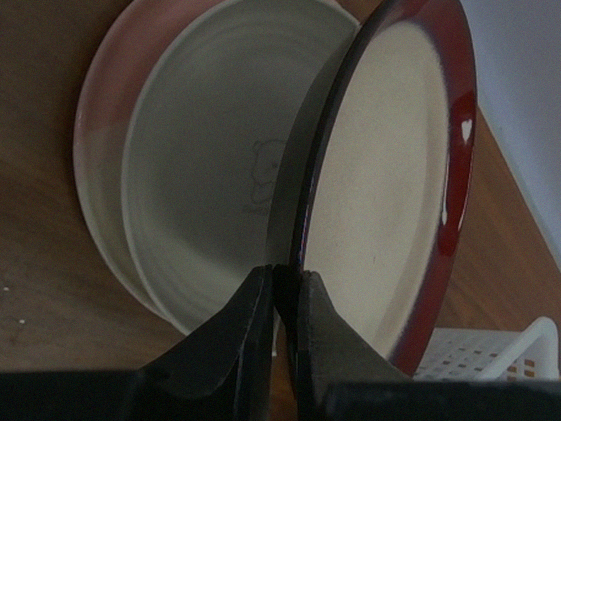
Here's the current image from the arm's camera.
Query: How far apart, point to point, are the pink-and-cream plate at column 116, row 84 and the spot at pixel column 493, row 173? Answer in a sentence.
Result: The estimated distance from the spot at pixel column 493, row 173 to the pink-and-cream plate at column 116, row 84 is 38.8 cm.
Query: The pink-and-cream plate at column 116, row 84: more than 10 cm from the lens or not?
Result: Yes
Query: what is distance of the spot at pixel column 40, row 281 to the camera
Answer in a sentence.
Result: The spot at pixel column 40, row 281 appears at a camera distance of 22.4 cm.
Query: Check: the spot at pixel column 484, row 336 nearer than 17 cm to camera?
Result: No
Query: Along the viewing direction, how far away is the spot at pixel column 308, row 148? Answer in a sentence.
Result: In this image, the depth of the spot at pixel column 308, row 148 is roughly 13.0 cm.
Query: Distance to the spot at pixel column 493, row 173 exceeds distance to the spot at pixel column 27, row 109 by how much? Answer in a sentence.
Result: Relative to the spot at pixel column 27, row 109, the spot at pixel column 493, row 173 is further back by 26.6 cm.
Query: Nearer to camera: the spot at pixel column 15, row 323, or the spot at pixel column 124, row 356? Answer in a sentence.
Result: The nearer to the camera, of the spot at pixel column 15, row 323 and the spot at pixel column 124, row 356, is the spot at pixel column 15, row 323.
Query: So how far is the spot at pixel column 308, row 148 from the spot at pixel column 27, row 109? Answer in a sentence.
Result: Measured point to point, the spot at pixel column 308, row 148 and the spot at pixel column 27, row 109 are 14.3 cm apart.
